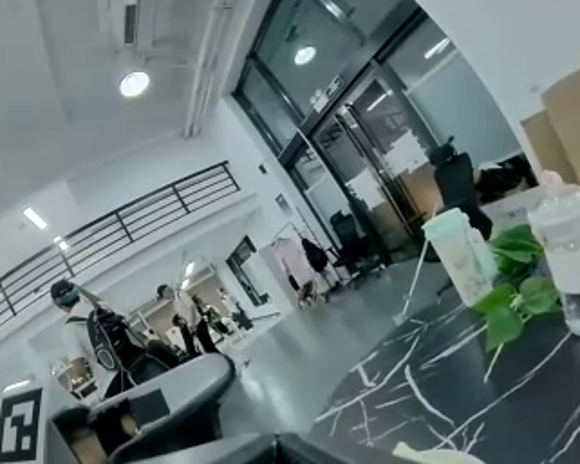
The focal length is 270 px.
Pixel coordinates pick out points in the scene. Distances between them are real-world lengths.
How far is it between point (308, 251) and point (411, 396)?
13.744ft

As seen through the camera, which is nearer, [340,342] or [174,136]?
[340,342]

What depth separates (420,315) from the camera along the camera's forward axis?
1.963 feet

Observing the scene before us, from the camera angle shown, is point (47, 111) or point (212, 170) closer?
point (47, 111)

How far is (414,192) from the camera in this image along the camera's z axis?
11.847 ft

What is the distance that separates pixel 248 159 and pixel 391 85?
2.89 m

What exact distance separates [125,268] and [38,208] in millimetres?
2093

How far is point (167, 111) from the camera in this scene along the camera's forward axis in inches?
202.72

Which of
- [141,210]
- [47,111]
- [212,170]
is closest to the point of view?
[47,111]

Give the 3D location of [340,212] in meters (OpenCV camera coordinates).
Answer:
(0.854, -0.348, 4.694)

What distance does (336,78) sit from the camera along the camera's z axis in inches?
145.95

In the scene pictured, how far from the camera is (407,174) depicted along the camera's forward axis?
3.60 meters

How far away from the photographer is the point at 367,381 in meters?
0.45

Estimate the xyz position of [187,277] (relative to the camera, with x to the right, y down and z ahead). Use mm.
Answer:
(-1987, 819, 5009)

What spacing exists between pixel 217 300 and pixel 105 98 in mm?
4196

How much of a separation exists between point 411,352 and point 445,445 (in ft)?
0.80

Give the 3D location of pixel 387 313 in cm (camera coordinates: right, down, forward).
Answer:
(98.1, 77.5, 255.5)

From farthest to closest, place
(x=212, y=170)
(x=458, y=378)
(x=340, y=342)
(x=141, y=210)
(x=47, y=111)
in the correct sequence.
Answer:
(x=212, y=170) > (x=141, y=210) > (x=47, y=111) > (x=340, y=342) > (x=458, y=378)

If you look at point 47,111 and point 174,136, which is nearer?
point 47,111

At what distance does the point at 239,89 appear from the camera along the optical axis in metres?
5.27

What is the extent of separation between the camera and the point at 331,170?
4.50m

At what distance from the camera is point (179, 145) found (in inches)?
219.27

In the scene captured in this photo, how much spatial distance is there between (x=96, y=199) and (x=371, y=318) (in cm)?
499.5
